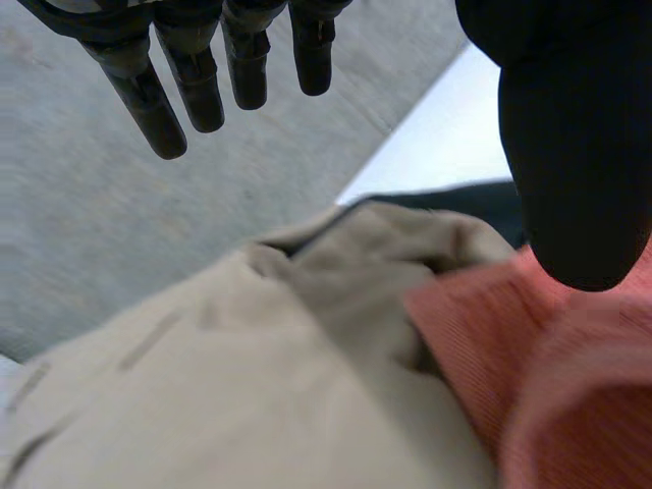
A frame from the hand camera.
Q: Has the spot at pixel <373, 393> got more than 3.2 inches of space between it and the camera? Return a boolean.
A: True
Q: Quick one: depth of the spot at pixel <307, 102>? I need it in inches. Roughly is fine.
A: The camera is 22 inches from the spot at pixel <307, 102>.
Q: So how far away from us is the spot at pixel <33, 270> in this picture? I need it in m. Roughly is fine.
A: It's 0.50 meters away.
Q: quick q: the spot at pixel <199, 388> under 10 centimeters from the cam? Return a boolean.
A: False
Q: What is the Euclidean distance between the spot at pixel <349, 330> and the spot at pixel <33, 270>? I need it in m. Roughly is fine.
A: They're about 0.52 meters apart.
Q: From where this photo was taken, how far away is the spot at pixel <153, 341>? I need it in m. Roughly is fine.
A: Around 0.22 meters.
